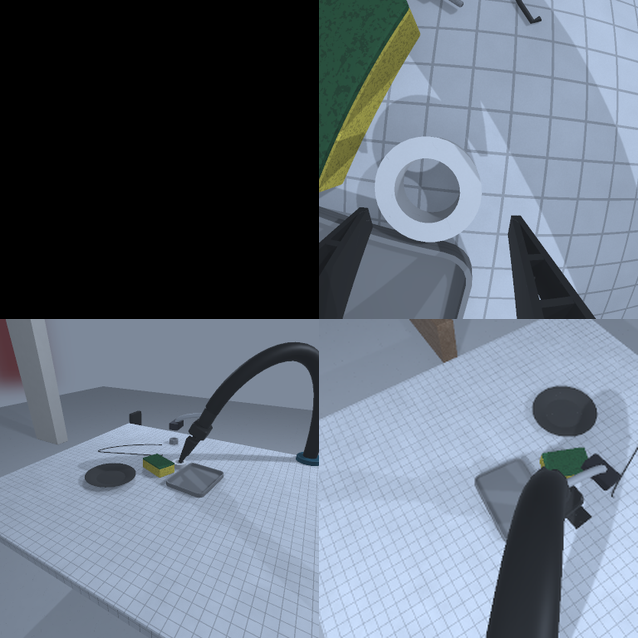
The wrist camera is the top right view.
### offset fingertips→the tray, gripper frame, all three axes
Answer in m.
0.040 m left, 0.051 m down and 0.006 m forward

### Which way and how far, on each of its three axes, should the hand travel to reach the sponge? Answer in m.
0.051 m left, 0.061 m up and 0.018 m forward

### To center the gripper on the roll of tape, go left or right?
left

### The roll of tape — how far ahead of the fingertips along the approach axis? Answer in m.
~0.013 m

